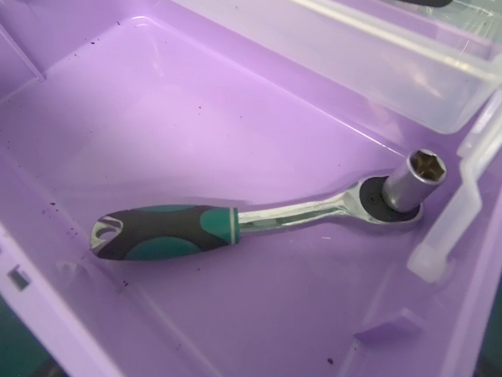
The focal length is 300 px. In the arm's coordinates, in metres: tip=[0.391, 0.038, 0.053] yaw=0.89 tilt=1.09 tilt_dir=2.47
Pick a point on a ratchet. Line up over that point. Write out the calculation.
Ratchet: at (241, 218)
Spot straight below the gripper: (256, 349)
Gap right in the image: about -0.007 m
Gap up in the image: about 0.053 m
Image right, in the arm's axes = (cos(yaw), sin(yaw)) = (cos(0.89), sin(0.89)) = (0.629, 0.777)
Image up, in the arm's axes = (-sin(yaw), cos(yaw)) = (-0.777, 0.629)
Move = gap right * image right + gap up * image up = -0.007 * (0.629, 0.777) + 0.053 * (-0.777, 0.629) = (-0.046, 0.028) m
Target = tip + move = (0.391, 0.038) + (-0.046, 0.028) = (0.345, 0.066) m
Distance to move = sqrt((-0.046)^2 + 0.028^2) = 0.054 m
Lined up before the move (within 0.02 m)? 0.054 >= 0.02, so no
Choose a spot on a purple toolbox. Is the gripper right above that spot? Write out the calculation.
Purple toolbox: at (194, 122)
Spot straight below the gripper: (256, 349)
Gap right in the image: about -0.040 m
Gap up in the image: about 0.119 m
Image right, in the arm's axes = (cos(yaw), sin(yaw)) = (cos(0.89), sin(0.89)) = (0.629, 0.777)
Image up, in the arm's axes = (-sin(yaw), cos(yaw)) = (-0.777, 0.629)
Move = gap right * image right + gap up * image up = -0.040 * (0.629, 0.777) + 0.119 * (-0.777, 0.629) = (-0.118, 0.044) m
Target = tip + move = (0.391, 0.038) + (-0.118, 0.044) = (0.273, 0.082) m
Distance to move = sqrt((-0.118)^2 + 0.044^2) = 0.126 m
Lined up (within 0.02 m)? 0.126 >= 0.02, so no
